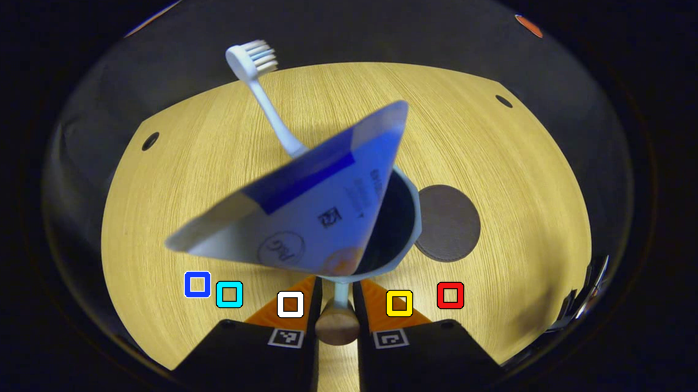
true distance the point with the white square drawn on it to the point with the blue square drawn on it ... 160 mm.
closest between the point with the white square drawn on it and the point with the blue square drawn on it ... The point with the white square drawn on it.
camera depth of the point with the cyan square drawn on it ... 154 mm.
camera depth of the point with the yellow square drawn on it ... 95 mm.
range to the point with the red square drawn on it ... 170 mm.
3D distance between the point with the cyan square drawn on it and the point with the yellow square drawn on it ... 173 mm.
